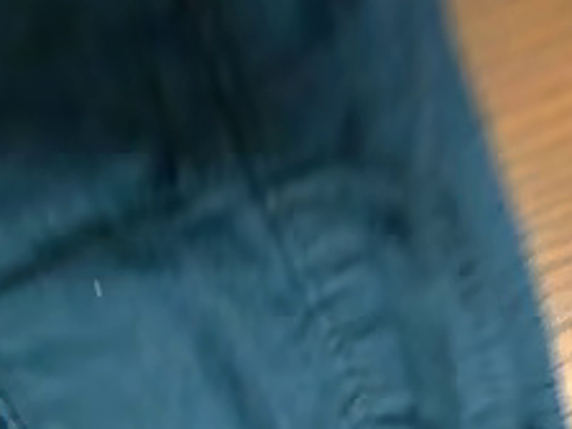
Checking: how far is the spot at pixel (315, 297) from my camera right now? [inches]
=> Looks like 6.7 in.
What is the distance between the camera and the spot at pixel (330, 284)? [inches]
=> Maybe 6.7 in.
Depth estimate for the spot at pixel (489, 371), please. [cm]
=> About 17.8 cm.
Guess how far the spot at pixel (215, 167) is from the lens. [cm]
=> I'd say 16.3 cm.
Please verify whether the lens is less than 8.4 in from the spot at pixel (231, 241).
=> Yes
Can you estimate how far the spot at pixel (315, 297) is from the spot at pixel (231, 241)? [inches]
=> Roughly 0.8 in.
